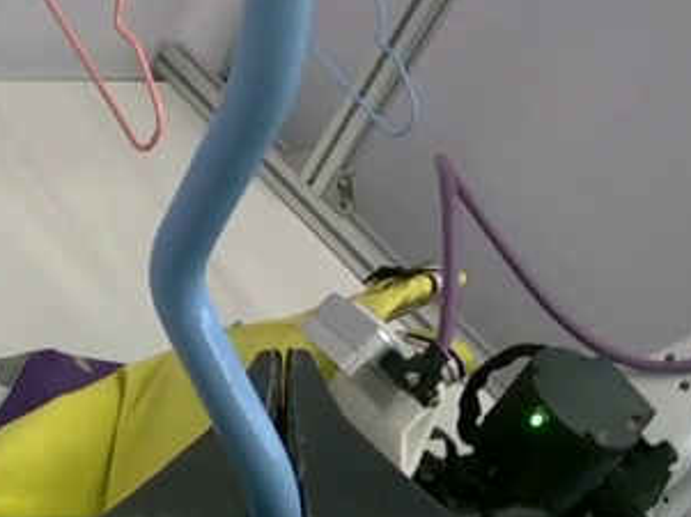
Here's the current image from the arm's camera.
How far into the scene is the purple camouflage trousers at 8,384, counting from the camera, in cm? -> 45.8 centimeters
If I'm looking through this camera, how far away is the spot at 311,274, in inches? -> 39.9 inches
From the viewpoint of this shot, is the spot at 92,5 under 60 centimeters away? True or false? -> False
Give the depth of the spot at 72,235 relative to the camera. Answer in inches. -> 33.9 inches
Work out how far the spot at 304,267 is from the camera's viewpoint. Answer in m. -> 1.019 meters
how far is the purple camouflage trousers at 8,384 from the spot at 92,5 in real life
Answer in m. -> 0.704 meters
